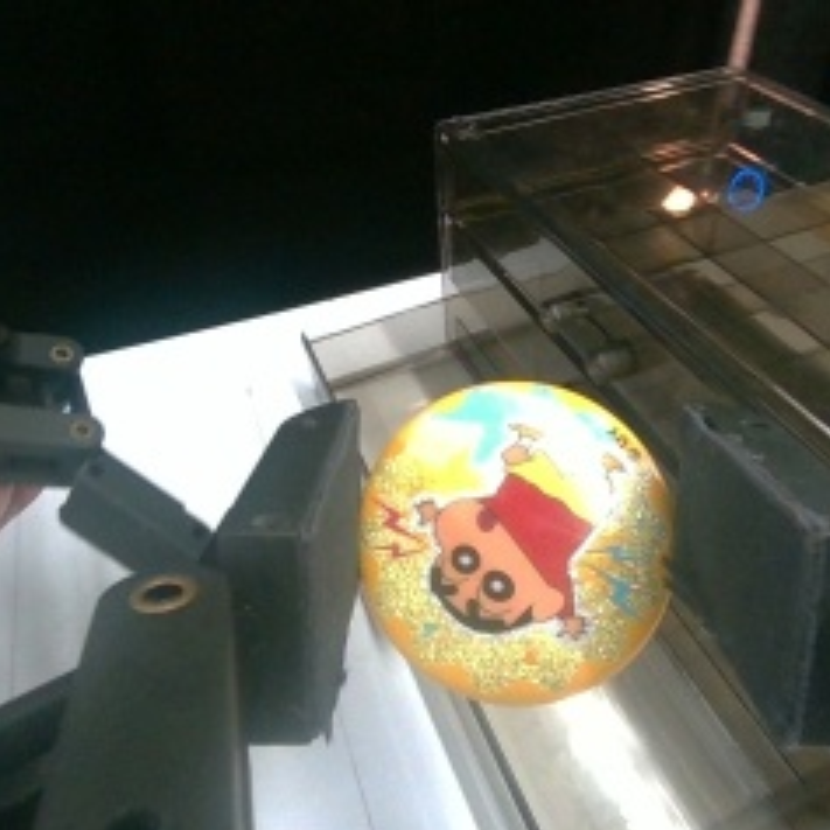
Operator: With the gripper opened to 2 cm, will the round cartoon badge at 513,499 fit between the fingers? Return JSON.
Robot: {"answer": false}
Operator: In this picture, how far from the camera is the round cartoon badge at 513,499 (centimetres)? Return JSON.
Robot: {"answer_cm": 8.5}
